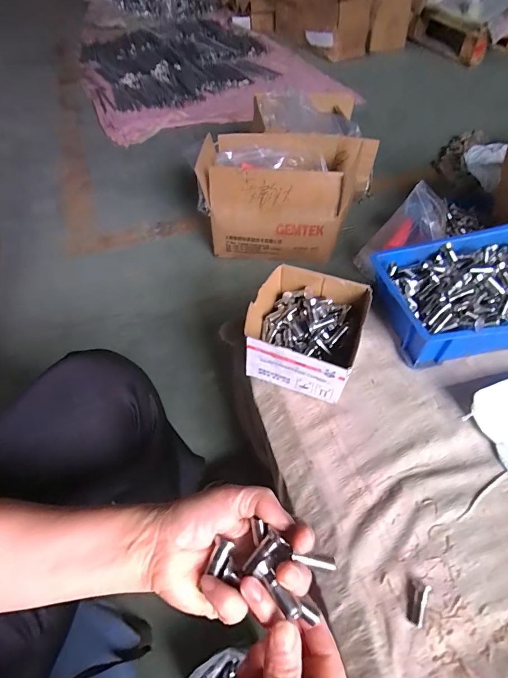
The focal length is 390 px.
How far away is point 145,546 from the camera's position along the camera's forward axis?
266 millimetres

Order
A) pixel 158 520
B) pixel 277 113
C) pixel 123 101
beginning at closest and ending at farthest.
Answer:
pixel 158 520, pixel 277 113, pixel 123 101

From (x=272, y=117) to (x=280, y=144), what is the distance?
0.981 ft

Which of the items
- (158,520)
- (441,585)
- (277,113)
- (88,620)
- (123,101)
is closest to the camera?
(158,520)

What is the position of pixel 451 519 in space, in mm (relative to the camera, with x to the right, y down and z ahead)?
(212, 194, 414)

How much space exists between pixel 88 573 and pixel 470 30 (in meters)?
2.874

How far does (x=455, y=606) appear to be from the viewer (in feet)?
1.196

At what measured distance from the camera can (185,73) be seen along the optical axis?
88.49 inches

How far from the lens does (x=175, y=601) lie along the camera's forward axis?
255 mm

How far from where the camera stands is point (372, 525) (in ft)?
1.344

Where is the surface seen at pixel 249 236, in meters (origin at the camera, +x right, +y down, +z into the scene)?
(-0.013, -0.288, 1.083)

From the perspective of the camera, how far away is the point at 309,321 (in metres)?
0.507

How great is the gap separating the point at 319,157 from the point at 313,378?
0.903 metres

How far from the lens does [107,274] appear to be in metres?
1.220

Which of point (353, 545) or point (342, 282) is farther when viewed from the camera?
point (342, 282)

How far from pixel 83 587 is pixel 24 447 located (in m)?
0.158

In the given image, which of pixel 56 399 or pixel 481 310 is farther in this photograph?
pixel 481 310

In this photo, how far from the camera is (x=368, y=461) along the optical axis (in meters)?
0.456

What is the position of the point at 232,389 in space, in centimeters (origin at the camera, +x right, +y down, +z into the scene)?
(-4.3, 10.4, 78.7)

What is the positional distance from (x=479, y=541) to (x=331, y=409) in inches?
7.99

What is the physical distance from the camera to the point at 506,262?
1.731 feet

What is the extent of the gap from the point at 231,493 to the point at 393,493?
0.242m
